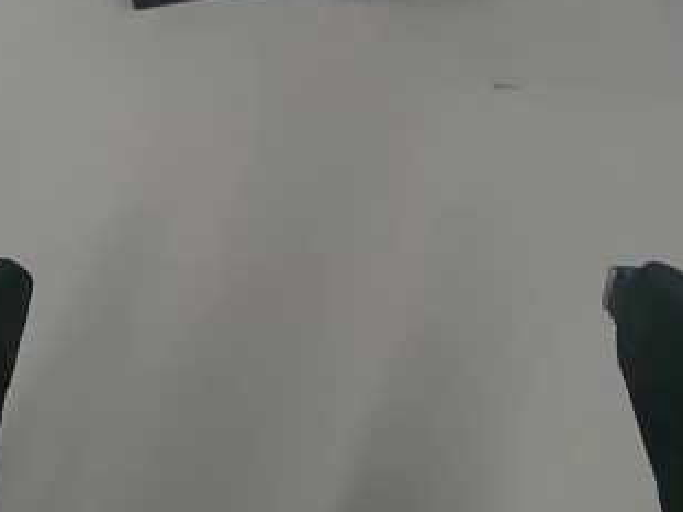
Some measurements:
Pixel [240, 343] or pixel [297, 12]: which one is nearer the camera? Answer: Pixel [240, 343]
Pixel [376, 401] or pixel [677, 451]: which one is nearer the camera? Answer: Pixel [677, 451]
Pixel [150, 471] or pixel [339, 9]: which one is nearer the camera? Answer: Pixel [150, 471]
